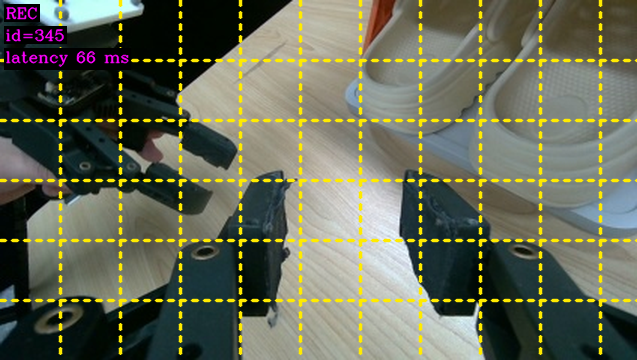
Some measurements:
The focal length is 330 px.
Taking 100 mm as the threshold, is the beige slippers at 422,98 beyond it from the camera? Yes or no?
Yes
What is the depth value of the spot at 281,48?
About 421 mm
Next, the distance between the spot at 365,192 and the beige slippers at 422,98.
About 84 mm
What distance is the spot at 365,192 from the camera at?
About 264 mm
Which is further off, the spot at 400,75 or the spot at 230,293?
The spot at 400,75
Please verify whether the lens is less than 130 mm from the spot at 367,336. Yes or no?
No
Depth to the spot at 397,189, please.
About 256 mm
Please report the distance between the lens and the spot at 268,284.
About 75 mm
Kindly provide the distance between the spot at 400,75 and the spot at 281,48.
About 213 mm
